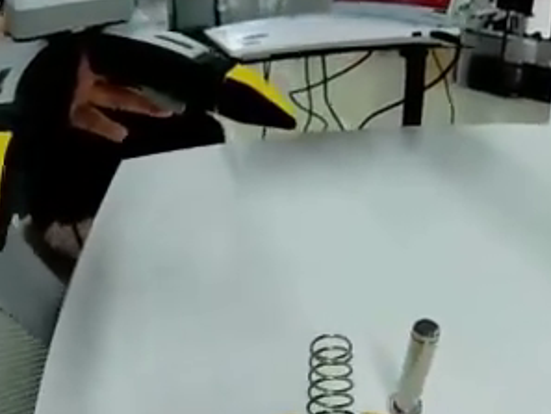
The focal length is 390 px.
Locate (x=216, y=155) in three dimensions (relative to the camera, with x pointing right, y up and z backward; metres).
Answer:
(-0.074, 0.066, -0.488)

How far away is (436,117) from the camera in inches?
130.52

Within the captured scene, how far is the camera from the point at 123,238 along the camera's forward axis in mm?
329

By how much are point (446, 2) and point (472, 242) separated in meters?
0.273

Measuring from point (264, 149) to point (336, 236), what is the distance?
8.67 inches

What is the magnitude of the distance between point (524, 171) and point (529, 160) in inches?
1.90

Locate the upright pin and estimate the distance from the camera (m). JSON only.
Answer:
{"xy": [412, 368], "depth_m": 0.146}

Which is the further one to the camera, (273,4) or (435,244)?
(273,4)

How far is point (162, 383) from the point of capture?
192 millimetres

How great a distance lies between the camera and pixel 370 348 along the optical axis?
0.204 metres

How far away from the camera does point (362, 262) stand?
274mm

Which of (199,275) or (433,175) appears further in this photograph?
(433,175)

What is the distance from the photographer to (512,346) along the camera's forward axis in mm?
189

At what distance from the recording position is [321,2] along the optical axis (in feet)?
16.794

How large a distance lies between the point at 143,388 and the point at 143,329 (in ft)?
0.155

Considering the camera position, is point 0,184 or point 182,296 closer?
point 0,184

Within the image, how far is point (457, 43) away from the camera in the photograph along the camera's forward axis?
35.7 cm

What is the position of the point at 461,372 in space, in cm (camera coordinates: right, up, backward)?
(9.8, -8.7, -18.0)

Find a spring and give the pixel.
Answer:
[333,400]
